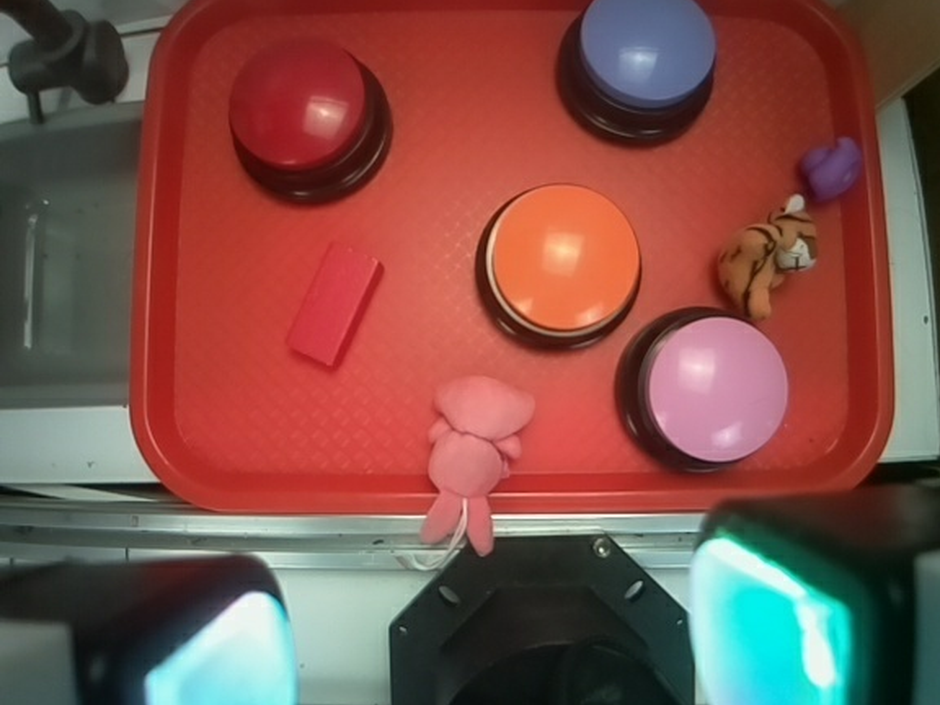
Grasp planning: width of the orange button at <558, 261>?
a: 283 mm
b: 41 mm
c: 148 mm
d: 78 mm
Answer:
d
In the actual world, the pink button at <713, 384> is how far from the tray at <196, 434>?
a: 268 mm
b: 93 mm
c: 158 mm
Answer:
a
